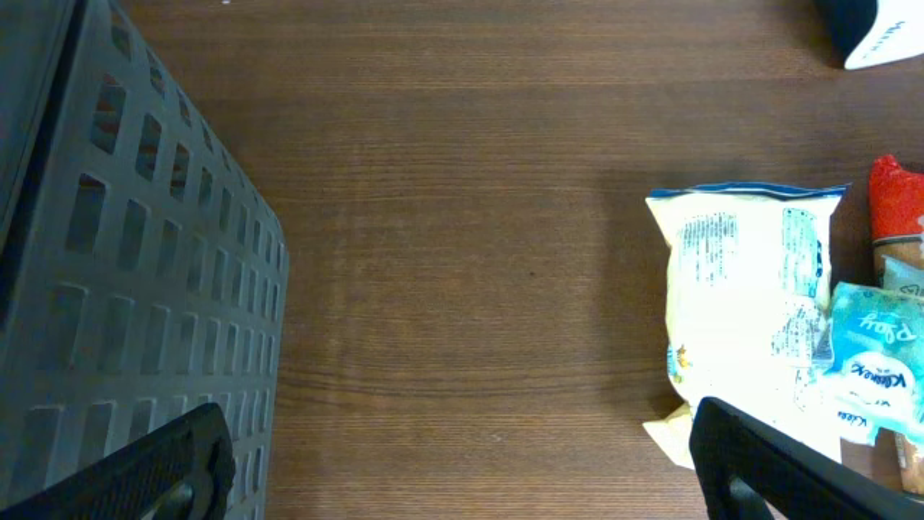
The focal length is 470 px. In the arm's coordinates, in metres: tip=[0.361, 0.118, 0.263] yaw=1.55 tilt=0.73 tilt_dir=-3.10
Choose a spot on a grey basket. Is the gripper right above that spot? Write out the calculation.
Grey basket: pixel (146, 262)
Where the gripper would land: (481, 401)
Error right in the image ≈ -0.121 m
Error up in the image ≈ 0.052 m
Image right, in the arm's axes = (cos(yaw), sin(yaw)) = (cos(1.55), sin(1.55)) = (0.021, 1.000)
Image up, in the arm's axes = (-sin(yaw), cos(yaw)) = (-1.000, 0.021)
Move = error right × image right + error up × image up = -0.121 × (0.021, 1.000) + 0.052 × (-1.000, 0.021) = (-0.055, -0.120) m
Goal = tip + move = (0.361, 0.118) + (-0.055, -0.120) = (0.306, -0.002) m
Length of the move = √((-0.055)² + (-0.120)²) = 0.132 m
Lined up (within 0.02 m)? 0.132 ≥ 0.02, so no
